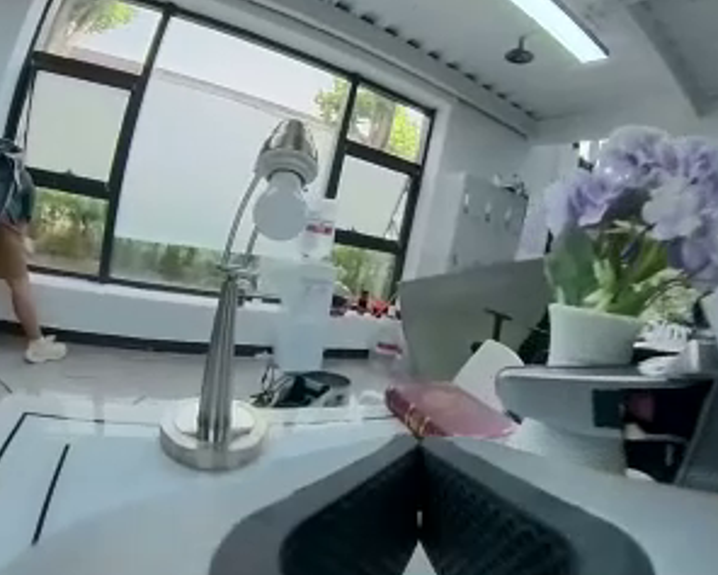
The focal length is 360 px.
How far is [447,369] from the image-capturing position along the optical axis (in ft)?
8.715

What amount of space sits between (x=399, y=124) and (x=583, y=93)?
1854mm

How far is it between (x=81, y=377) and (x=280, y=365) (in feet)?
4.433

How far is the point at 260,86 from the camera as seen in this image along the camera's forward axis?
2788 mm

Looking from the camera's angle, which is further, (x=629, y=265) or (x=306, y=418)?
(x=306, y=418)

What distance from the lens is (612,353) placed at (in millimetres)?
174

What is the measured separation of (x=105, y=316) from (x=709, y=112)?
4995mm

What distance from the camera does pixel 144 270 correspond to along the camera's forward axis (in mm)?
2717

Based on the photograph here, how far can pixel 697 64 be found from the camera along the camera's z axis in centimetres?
170.1

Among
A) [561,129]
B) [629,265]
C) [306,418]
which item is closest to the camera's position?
[629,265]

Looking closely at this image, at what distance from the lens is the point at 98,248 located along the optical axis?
2.524 m

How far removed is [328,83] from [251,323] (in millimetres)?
2190

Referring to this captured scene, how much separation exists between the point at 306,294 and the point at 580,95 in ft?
10.333

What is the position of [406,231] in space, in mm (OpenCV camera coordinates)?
(483, -579, 3722)

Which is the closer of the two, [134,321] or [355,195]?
[134,321]

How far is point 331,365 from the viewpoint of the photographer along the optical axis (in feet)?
9.864

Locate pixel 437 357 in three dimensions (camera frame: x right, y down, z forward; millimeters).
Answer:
(577, 531, 2659)

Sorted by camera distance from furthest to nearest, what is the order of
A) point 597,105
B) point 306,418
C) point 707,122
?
point 597,105 → point 707,122 → point 306,418

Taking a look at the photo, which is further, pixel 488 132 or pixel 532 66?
pixel 488 132

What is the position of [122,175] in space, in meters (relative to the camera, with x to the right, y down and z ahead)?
(-1.785, -0.794, 2.481)

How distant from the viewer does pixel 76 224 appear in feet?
7.950

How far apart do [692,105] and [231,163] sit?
3.768 m

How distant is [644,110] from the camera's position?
2507 mm
